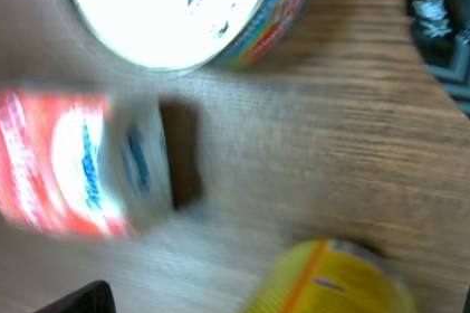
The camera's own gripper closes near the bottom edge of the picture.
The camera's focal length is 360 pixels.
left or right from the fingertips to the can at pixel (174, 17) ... left
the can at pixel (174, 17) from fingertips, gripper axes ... 33 mm to the left, 67 mm up, 39 mm forward
